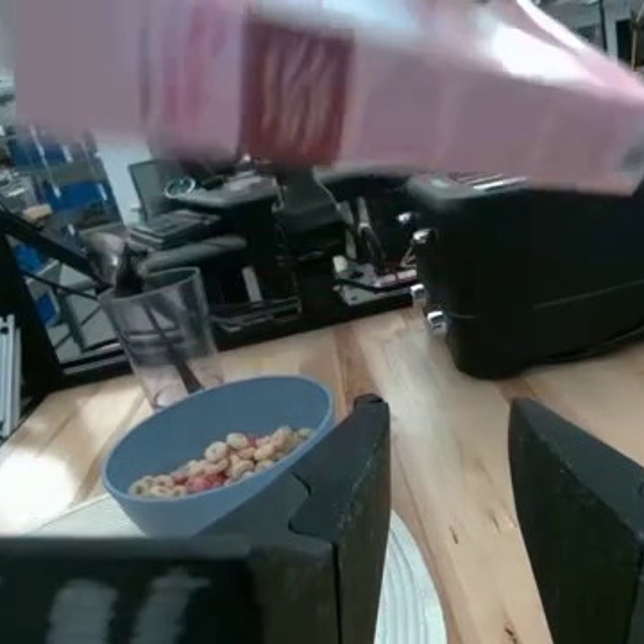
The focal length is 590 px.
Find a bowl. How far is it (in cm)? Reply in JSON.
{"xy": [251, 405], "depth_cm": 43.6}
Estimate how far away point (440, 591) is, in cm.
31.1
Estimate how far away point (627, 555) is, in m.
0.07
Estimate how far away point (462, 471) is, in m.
0.41
